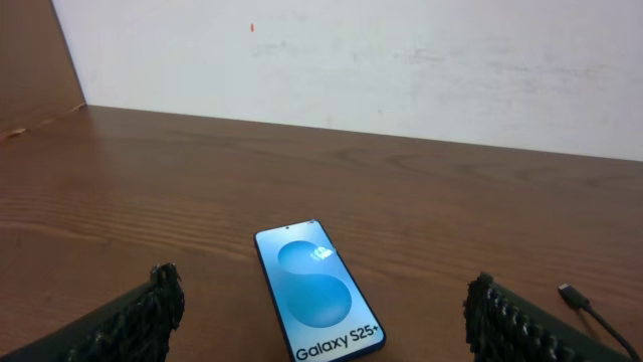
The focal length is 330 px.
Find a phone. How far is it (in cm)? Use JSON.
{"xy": [332, 327], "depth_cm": 25.8}
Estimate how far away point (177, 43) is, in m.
0.564
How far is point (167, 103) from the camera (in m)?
0.622
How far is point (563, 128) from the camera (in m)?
0.563
